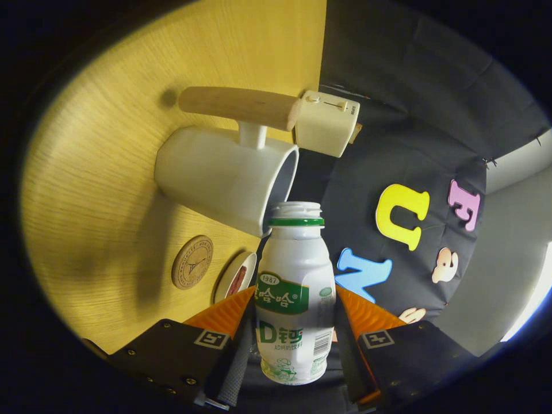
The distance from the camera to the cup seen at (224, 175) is 109 mm.
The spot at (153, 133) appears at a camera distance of 108 mm.
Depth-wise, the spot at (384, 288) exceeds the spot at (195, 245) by 477 mm.
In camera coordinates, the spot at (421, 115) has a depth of 637 mm.
